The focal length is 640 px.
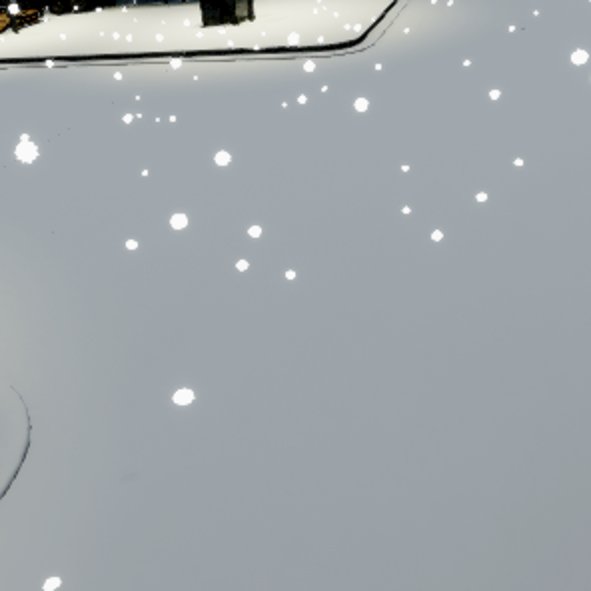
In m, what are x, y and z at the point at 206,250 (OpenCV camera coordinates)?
(-1.30, -0.63, 8.95)

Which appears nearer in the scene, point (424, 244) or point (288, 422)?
point (288, 422)

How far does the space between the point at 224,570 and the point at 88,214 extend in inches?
283

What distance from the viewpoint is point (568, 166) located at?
10.5m

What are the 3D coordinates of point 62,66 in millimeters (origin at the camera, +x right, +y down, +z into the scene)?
(-7890, -7678, 20751)

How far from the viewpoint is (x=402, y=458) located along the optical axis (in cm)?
553

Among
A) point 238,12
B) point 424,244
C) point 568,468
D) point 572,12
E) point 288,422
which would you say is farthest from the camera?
point 238,12

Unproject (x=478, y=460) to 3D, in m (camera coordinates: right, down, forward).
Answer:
(1.48, 1.37, 5.48)

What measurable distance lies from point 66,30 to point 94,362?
76.2ft

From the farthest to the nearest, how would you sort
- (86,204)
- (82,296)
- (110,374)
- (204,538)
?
(86,204), (82,296), (110,374), (204,538)

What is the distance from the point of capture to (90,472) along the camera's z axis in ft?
18.2

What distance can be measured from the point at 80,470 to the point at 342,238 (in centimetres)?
488

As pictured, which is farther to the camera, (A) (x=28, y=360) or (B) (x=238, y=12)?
(B) (x=238, y=12)

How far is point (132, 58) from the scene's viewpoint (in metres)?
20.4

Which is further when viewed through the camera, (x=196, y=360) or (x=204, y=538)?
(x=196, y=360)

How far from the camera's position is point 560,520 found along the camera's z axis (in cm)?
497

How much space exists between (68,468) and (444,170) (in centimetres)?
772

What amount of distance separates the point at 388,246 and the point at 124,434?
4.43 meters

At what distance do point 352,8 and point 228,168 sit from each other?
47.8 ft

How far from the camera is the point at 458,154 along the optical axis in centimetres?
1133

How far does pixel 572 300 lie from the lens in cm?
739

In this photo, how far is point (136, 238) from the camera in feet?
31.0

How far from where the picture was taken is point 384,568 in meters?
4.66
